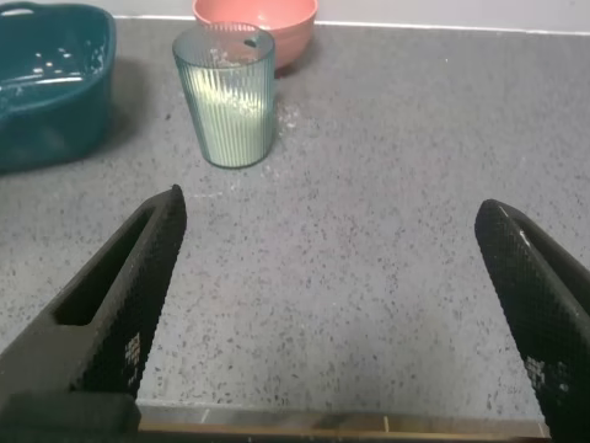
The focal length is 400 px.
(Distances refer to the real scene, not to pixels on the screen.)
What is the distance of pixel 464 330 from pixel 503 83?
0.369 meters

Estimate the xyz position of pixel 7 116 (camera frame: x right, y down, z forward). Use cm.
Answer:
(-22.3, -8.2, 30.9)

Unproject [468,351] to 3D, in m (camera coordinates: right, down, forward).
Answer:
(0.120, 0.089, 0.271)

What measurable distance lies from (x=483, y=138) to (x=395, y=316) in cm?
25.0

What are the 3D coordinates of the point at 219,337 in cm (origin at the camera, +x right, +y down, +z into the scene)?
(-5.2, 8.0, 27.5)

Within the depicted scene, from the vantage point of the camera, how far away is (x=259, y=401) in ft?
0.812

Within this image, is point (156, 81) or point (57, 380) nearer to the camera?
point (57, 380)

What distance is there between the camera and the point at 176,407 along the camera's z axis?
245 millimetres

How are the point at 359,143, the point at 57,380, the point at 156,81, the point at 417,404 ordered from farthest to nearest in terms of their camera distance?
the point at 156,81
the point at 359,143
the point at 417,404
the point at 57,380

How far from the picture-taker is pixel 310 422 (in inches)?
9.46

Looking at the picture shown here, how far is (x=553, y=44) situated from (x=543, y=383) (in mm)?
668

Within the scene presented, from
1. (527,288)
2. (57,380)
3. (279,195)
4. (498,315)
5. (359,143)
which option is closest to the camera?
(57,380)

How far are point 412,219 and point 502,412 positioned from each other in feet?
0.533

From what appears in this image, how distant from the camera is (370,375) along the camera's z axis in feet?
0.851

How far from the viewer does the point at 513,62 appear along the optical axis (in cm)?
54.4

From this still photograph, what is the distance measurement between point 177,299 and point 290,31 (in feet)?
1.048

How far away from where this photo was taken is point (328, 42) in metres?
0.572

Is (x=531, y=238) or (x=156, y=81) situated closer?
(x=531, y=238)

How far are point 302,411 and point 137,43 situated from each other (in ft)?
1.748

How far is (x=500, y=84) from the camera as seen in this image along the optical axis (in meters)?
0.504

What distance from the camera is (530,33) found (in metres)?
0.605

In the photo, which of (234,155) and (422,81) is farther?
(422,81)

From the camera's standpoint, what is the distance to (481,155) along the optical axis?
41.1cm
